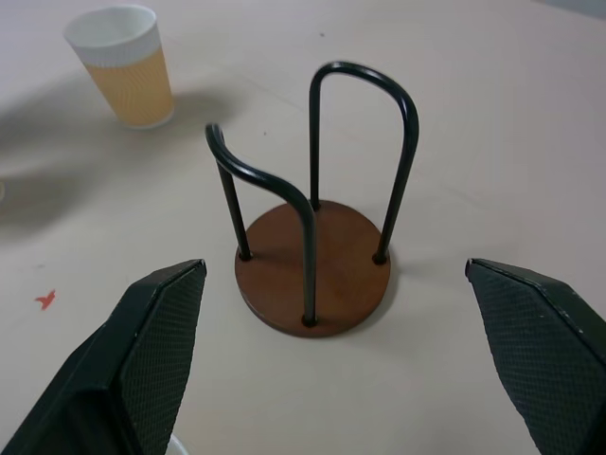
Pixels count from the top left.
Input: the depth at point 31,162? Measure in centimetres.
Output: Approximately 32.5cm.
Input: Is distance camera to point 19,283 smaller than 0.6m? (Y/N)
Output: Y.
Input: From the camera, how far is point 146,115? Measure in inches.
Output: Approximately 13.3in.
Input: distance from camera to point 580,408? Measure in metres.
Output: Approximately 0.063m.
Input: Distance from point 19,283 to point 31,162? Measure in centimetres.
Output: Approximately 13.1cm.
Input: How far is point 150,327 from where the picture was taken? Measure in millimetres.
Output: Approximately 67mm.
